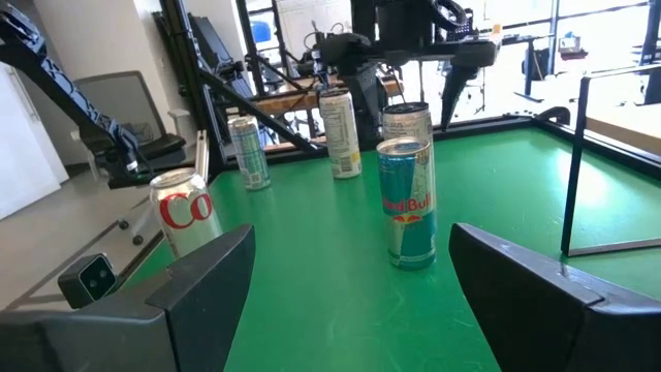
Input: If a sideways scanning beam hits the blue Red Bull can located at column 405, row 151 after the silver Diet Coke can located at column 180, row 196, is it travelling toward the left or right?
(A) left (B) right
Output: (B)
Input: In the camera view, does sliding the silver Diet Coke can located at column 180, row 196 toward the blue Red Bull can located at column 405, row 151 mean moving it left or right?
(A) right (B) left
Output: (A)
